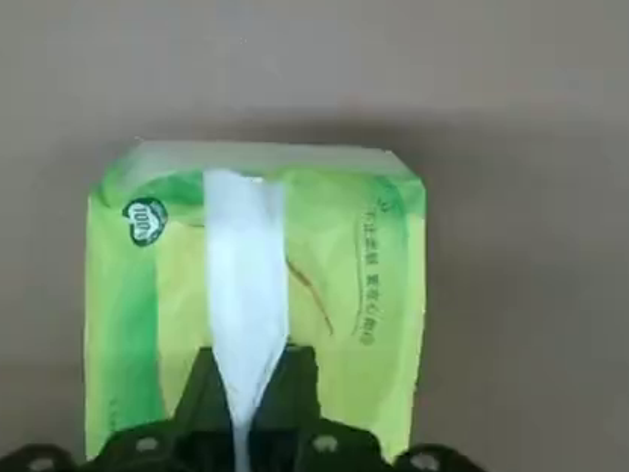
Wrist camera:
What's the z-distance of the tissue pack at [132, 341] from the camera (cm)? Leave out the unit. 17.3
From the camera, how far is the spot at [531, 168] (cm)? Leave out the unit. 22.3
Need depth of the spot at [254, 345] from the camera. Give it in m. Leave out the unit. 0.144
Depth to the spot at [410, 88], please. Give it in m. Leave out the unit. 0.216
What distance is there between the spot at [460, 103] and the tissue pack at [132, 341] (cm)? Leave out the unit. 14.2
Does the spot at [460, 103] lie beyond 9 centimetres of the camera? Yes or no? yes
